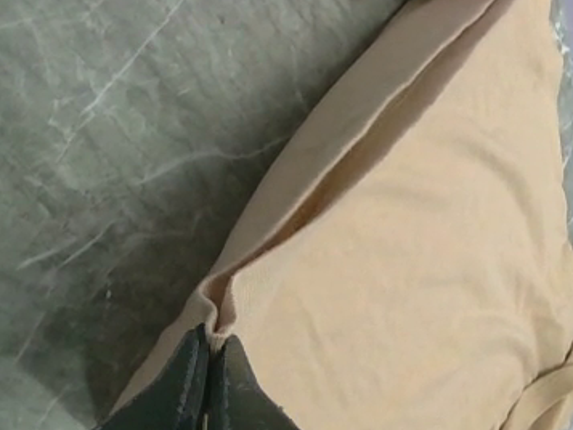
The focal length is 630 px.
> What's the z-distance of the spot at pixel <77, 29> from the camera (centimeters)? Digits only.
21.7
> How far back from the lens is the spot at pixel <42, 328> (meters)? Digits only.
0.218
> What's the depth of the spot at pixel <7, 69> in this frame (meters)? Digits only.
0.200
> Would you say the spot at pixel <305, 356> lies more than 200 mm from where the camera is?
Yes.
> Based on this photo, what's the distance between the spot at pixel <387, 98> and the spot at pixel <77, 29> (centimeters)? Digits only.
12.6
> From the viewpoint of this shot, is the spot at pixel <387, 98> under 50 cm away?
Yes.
